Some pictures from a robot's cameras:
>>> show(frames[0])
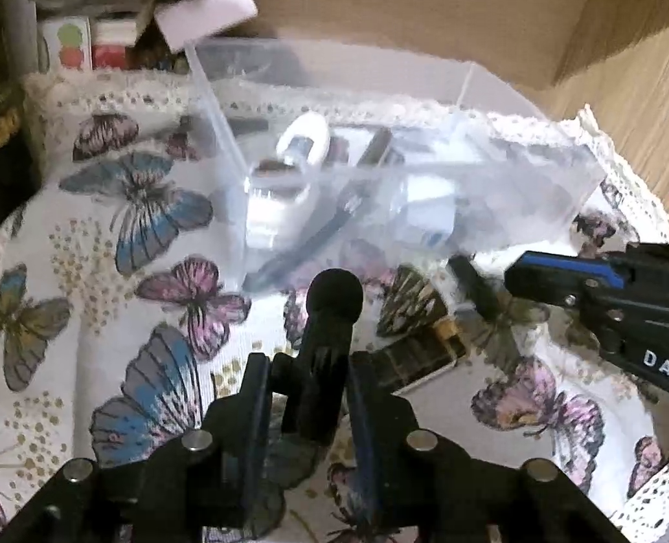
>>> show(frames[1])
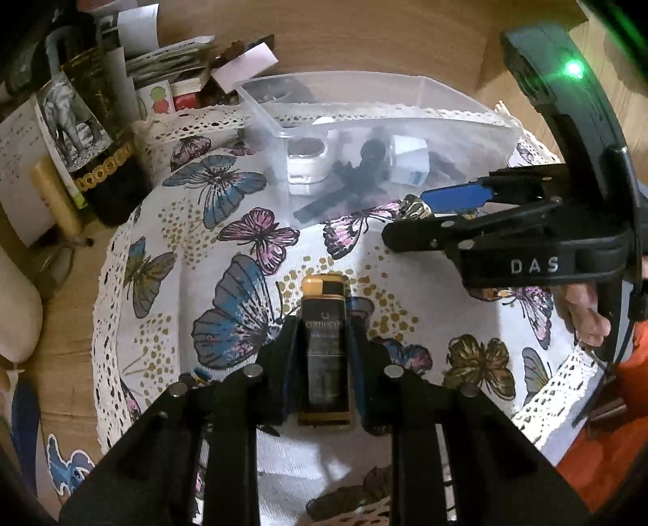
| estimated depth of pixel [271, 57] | 8.1 inches |
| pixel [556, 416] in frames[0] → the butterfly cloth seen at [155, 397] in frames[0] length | 7.7 inches |
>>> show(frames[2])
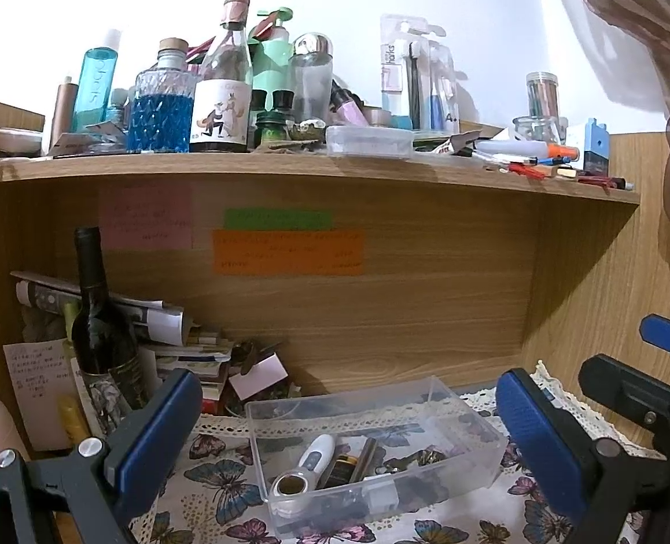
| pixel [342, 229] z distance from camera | 19.2 inches |
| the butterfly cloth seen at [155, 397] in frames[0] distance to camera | 5.5 inches |
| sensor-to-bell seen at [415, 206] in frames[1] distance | 7.1 inches |
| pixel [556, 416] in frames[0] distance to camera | 7.0 inches |
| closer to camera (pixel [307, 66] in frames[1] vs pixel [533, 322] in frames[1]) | Pixel [533, 322] in frames[1] |
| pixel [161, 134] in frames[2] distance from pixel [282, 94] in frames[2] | 5.0 inches |
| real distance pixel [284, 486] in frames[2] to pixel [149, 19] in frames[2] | 24.9 inches |
